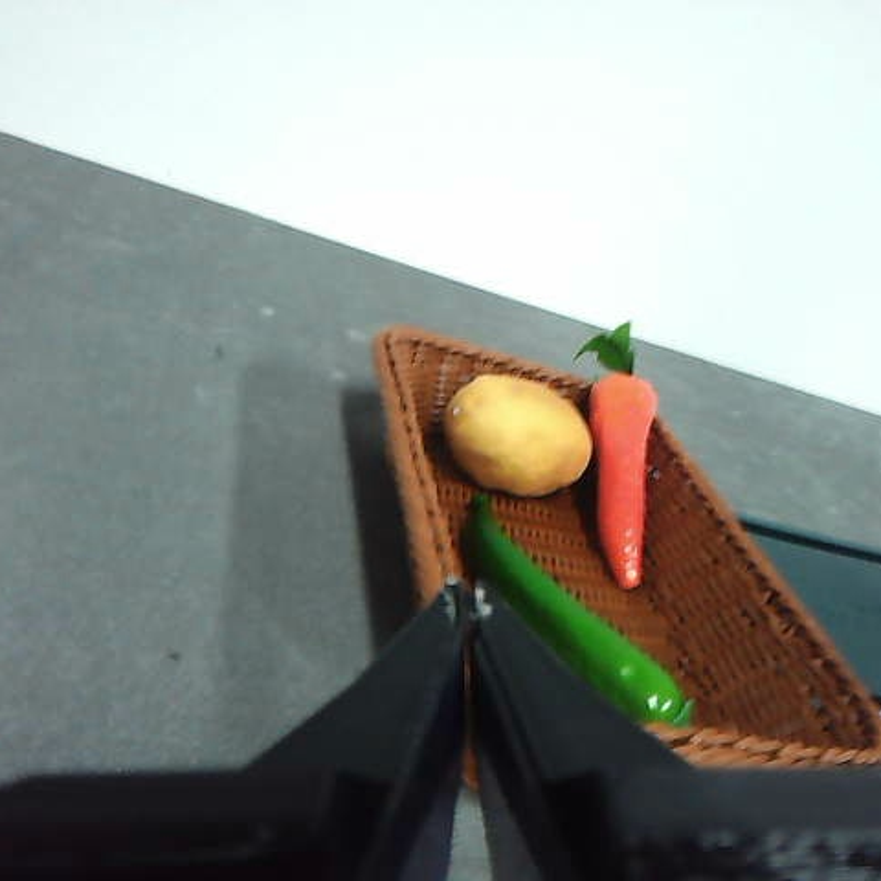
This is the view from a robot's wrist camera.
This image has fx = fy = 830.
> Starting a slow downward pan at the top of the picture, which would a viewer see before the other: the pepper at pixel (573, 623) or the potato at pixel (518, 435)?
the potato
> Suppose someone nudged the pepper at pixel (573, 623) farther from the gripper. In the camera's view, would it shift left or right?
right
